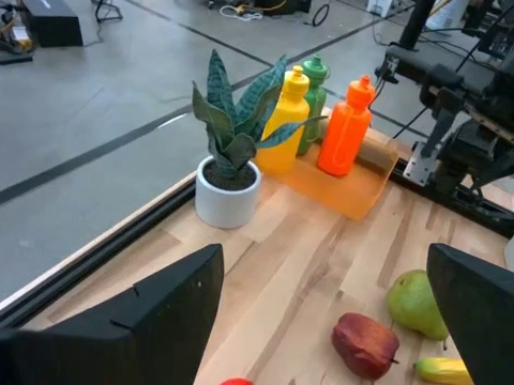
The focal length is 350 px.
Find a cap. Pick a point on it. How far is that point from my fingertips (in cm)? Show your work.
Where the fingertips would meet: pixel (328, 256), depth ≈ 11.0 cm
Cap: pixel (361, 90), depth ≈ 59.8 cm
Forward = object depth - fingertip depth = 59.8 - 11.0 = 48.8 cm
Right of the fingertips ≈ 10.2 cm
Down from the fingertips ≈ -20.1 cm
Straight-line distance = √(forward² + right² + down²) = √(48.8² + 10.2² + (-20.1)²) = 53.8 cm
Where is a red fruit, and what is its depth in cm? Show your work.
Location: (365, 342)
Edges: (333, 331), (392, 361)
Span in the image = √((392 - 333)² + (361 - 331)²) = 66 px
True span ≈ 7.2 cm
Depth = focal length × true span / span in the image = 350 × 7.2 / 66 = 38.2 cm
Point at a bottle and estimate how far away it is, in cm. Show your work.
Location: (351, 116)
Edges: (330, 117), (366, 131)
Span in the image = √((366 - 330)² + (131 - 117)²) = 39 px
True span ≈ 7.1 cm
Depth = focal length × true span / span in the image = 350 × 7.1 / 39 = 63.7 cm
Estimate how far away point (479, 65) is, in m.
1.038
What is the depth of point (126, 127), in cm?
203.9
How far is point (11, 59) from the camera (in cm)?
225.0
